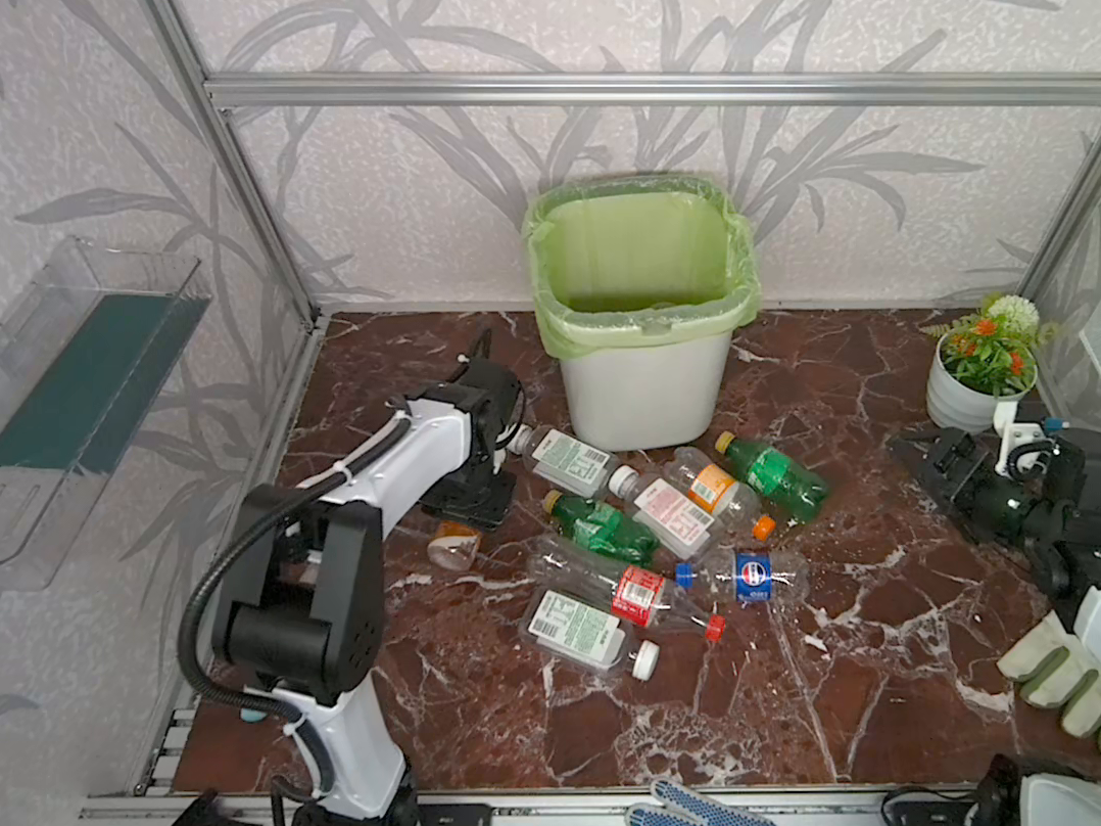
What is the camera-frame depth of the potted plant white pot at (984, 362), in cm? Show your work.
Real span ~ 19.4 cm
Opposite edges: (929, 411), (1040, 313)
Span in the image = sqrt((1040 - 929)**2 + (411 - 313)**2) = 148 px
Focal length ~ 750 px
Distance = focal length * real span / span in the image = 750 * 19.4 / 148 = 98.3 cm
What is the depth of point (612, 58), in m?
0.964
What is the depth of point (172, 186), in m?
0.935
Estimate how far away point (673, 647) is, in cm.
88.4
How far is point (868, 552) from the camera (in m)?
0.968
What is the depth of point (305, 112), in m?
1.012
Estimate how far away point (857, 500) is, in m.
1.016
